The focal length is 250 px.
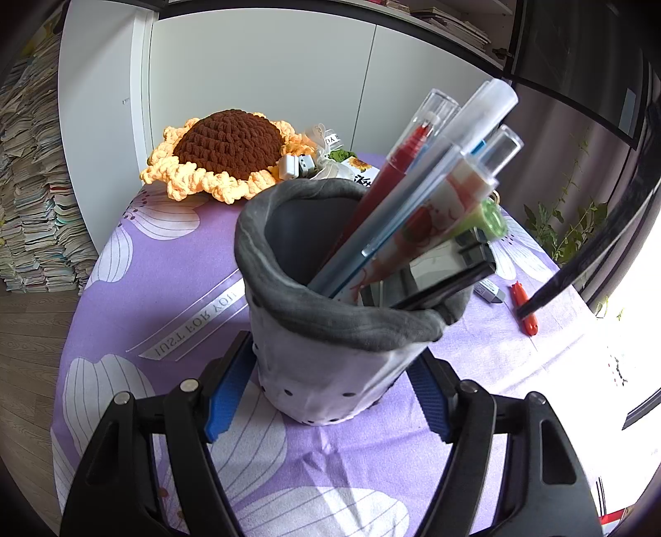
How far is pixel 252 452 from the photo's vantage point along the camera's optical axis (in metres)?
0.097

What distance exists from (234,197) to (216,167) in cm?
4.8

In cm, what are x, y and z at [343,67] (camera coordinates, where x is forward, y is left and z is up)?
(45.8, -2.6, 47.7)

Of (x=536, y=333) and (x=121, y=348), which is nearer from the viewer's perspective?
(x=121, y=348)

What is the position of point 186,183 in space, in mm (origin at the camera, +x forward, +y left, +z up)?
(192, 131, 78)

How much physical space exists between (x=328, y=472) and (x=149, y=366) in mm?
117

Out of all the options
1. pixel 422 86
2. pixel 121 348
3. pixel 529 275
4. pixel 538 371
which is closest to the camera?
pixel 121 348

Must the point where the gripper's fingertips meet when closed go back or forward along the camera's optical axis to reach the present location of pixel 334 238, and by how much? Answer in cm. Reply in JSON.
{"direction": "back", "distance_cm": 2.5}

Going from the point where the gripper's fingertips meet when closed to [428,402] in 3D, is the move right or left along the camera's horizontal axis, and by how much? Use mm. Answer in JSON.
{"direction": "right", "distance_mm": 36}

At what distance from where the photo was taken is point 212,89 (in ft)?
1.357

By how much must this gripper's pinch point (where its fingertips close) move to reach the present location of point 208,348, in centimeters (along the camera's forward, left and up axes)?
(0.4, 7.4, -1.2)

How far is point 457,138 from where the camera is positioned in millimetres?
52

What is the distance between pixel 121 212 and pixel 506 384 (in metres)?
0.781

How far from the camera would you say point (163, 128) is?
1.418 feet

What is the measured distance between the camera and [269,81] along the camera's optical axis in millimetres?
443

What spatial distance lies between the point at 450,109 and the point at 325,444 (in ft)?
0.497

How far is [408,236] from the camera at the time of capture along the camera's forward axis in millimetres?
64

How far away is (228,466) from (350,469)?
60mm

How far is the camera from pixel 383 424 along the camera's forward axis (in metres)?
0.118

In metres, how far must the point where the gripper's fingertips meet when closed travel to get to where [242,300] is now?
0.071

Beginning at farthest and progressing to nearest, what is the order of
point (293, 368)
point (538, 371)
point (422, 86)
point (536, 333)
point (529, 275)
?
point (422, 86)
point (529, 275)
point (536, 333)
point (538, 371)
point (293, 368)

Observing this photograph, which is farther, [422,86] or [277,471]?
[422,86]

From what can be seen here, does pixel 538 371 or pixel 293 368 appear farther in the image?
pixel 538 371

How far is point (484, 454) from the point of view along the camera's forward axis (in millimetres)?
43

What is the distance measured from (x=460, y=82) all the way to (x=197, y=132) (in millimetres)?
733

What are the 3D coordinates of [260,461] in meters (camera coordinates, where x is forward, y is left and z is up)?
(0.094, 0.035, -0.094)

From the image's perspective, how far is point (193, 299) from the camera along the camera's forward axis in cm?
15.7
